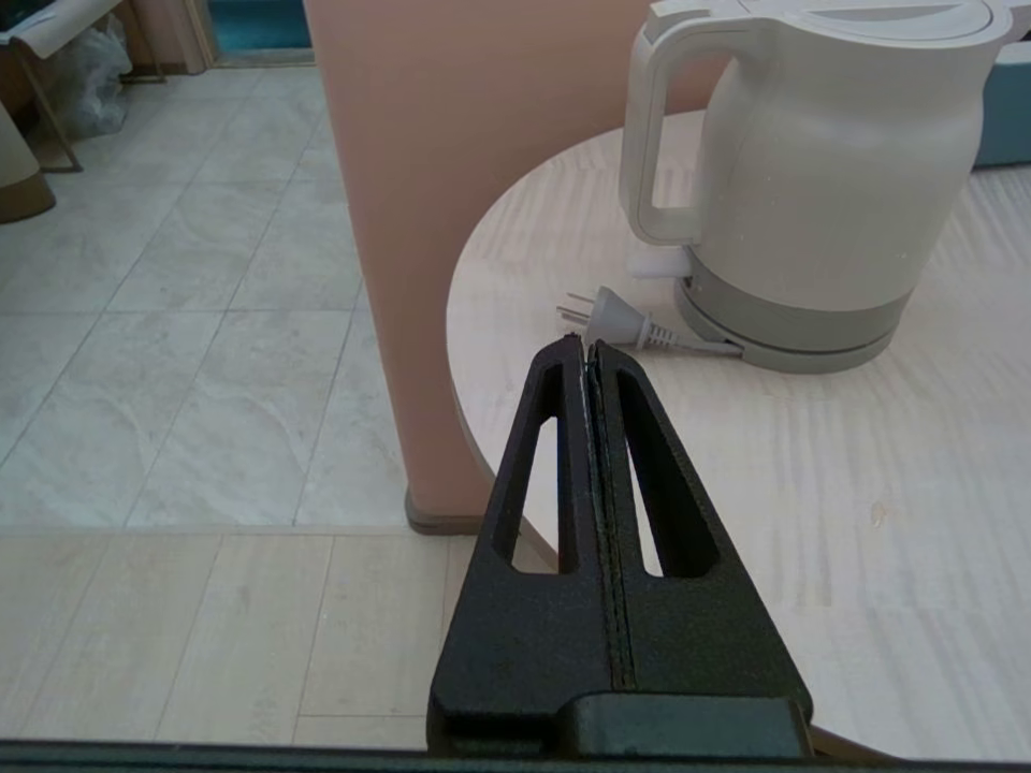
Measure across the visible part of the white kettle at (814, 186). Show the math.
Real size ≈ 17.4 cm
Opposite edges: (620, 186), (961, 186)
Size in pixels = 961 - 620 = 341 px
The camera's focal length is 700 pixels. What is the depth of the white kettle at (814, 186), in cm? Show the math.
Depth = focal length × real size / size in pixels = 700 × 17.4 / 341 = 35.7 cm
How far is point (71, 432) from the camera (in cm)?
139.0
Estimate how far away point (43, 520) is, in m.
1.255
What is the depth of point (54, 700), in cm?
104.0
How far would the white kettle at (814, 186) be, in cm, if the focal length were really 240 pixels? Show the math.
Depth = focal length × real size / size in pixels = 240 × 17.4 / 341 = 12.2 cm
